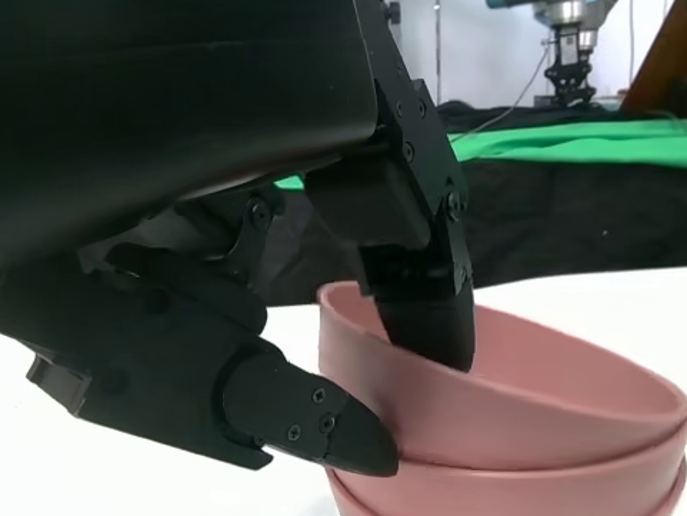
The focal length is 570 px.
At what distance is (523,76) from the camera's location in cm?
183.2

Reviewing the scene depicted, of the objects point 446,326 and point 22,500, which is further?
point 22,500

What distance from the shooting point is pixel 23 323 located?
0.267 ft

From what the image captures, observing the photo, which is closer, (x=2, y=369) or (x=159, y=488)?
(x=159, y=488)

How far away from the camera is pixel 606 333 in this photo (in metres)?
0.39

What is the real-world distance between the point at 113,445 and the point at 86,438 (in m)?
0.02

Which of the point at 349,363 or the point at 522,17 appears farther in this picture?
the point at 522,17

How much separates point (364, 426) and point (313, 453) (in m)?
0.02

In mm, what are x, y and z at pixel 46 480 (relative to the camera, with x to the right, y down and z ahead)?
(-146, 110, 285)

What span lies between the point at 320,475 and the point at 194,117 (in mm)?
225

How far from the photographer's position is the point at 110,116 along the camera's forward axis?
0.209 feet

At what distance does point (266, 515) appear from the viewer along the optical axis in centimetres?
23.9

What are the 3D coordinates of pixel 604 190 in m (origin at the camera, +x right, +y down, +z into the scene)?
(0.334, -0.086, 0.703)

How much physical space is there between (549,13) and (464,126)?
30.3 cm

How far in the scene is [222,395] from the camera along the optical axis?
10.2cm

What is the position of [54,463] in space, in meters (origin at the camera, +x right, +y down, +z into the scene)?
(-0.149, 0.107, 0.298)

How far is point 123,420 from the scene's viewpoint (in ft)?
0.30

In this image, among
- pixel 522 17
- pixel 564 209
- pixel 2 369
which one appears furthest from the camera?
pixel 522 17

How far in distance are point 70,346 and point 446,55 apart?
73.91 inches

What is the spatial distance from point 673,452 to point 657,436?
0.01 m

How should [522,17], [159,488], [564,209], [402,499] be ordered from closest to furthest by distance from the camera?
[402,499] < [159,488] < [564,209] < [522,17]

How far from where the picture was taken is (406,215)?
122 millimetres

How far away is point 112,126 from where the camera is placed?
0.06 metres
